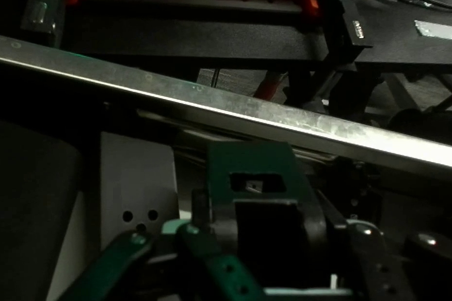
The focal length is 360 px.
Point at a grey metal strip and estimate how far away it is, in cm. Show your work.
Position in the image: (178, 99)
Endpoints: (184, 120), (193, 83)
Span in the image = √((193 - 184)² + (120 - 83)²) = 38 px
Actual span ≈ 2.3 cm
Depth = focal length × actual span / span in the image = 360 × 2.3 / 38 = 21.8 cm
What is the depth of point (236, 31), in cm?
31.3
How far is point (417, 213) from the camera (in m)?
0.275
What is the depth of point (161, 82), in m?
0.215
